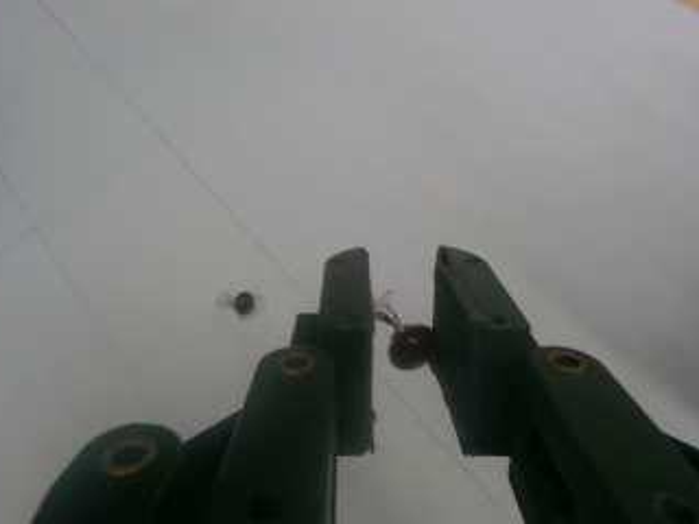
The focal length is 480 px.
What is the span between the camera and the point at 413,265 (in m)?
0.243

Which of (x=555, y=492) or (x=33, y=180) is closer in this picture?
(x=555, y=492)

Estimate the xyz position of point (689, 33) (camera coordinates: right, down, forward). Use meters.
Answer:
(0.208, -0.140, 0.284)

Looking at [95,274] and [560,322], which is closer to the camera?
[560,322]

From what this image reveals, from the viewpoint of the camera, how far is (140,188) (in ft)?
0.936

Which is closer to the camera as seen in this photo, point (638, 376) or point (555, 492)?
point (555, 492)

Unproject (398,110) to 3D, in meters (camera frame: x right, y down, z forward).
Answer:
(0.030, -0.092, 0.286)

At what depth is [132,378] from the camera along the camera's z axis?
23.7 centimetres

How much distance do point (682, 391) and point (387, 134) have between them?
196 millimetres

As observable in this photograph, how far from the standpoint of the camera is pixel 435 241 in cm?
24.7

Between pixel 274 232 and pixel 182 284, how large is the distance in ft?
0.184

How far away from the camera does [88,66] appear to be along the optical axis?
13.25 inches

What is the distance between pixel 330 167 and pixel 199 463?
0.229 m

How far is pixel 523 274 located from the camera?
0.234 meters

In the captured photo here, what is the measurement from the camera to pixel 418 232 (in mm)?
250

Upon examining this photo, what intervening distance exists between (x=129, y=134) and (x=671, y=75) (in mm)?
332

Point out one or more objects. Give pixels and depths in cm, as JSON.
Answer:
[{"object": "white table", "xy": [573, 140], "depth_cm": 26.2}]

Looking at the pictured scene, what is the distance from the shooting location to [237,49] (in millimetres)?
325
